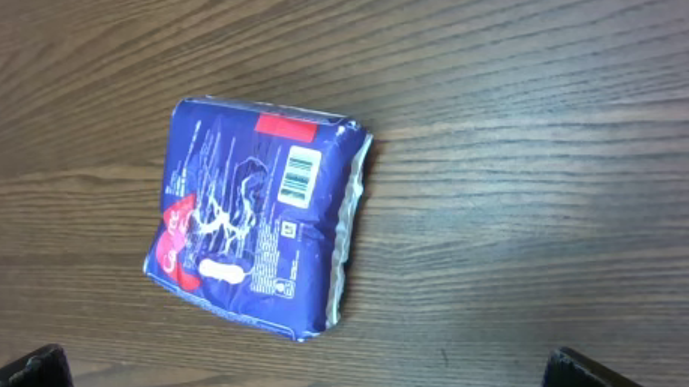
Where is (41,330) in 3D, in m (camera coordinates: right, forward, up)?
(-0.272, 0.413, -0.123)

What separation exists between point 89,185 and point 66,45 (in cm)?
13.0

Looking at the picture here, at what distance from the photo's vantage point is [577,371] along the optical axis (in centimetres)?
8.6

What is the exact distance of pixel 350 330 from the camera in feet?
1.056

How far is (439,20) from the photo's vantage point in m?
0.311

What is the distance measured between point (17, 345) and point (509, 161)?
0.448 m

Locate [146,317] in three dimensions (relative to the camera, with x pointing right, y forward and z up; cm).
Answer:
(-15.8, 37.6, -9.9)

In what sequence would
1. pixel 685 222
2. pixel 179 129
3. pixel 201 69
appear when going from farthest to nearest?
1. pixel 201 69
2. pixel 179 129
3. pixel 685 222

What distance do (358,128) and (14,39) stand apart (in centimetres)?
37.7

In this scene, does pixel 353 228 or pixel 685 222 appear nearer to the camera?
pixel 685 222

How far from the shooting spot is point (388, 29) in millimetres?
322

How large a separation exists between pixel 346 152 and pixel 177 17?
7.99 inches

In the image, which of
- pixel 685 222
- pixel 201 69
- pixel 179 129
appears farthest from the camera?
pixel 201 69

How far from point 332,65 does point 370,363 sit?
7.87 inches

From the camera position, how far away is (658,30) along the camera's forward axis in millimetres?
274

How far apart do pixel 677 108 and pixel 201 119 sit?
0.869ft

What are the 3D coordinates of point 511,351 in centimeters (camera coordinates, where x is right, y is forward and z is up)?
(9.6, 29.1, -9.2)

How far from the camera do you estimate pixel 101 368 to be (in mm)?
389

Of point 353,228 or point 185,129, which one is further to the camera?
point 353,228

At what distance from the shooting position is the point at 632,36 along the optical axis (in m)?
0.278

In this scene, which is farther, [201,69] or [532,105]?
[201,69]

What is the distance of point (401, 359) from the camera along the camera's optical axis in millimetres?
310

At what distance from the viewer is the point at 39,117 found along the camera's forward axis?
424 millimetres
